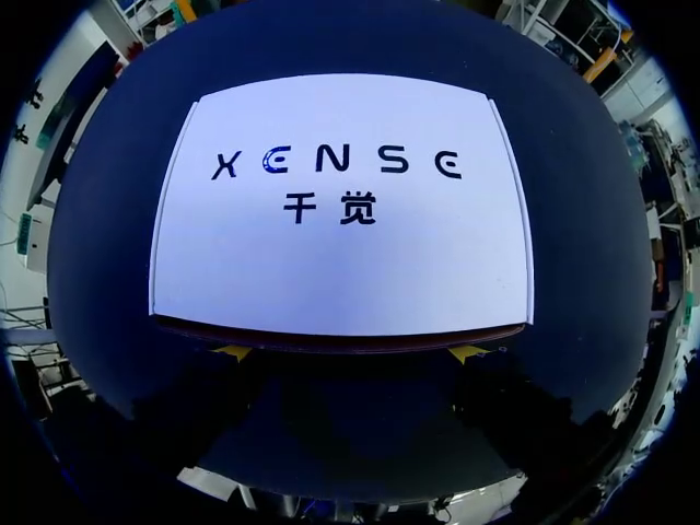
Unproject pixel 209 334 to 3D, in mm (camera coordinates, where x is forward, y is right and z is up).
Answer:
(82, -62, -33)

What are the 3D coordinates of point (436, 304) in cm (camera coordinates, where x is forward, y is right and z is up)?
(8.0, 3.1, -1.8)

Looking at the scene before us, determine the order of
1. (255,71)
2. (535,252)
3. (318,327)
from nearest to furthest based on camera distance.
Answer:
1. (318,327)
2. (535,252)
3. (255,71)

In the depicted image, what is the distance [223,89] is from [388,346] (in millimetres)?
242

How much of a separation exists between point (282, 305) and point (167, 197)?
0.08 m

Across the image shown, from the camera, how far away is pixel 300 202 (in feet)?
0.28

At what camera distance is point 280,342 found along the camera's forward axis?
0.09 metres

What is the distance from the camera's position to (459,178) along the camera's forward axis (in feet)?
0.29

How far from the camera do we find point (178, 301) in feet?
0.26

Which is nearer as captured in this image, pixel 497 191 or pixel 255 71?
pixel 497 191

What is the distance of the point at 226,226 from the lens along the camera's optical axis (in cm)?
8.3

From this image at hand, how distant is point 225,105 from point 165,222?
0.07 m

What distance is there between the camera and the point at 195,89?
0.493 ft

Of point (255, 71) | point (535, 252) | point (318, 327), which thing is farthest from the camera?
point (255, 71)

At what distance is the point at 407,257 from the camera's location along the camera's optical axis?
82 mm

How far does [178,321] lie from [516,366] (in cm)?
14.0

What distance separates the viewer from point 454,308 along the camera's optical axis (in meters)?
0.08

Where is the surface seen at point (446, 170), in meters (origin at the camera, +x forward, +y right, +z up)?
(0.089, 0.041, 0.037)

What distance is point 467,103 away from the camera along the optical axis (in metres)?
0.10

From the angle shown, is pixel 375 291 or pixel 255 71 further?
pixel 255 71

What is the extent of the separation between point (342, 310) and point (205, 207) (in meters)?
0.07

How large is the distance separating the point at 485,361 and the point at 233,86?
26.2 centimetres

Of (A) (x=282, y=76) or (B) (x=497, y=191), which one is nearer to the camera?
(B) (x=497, y=191)
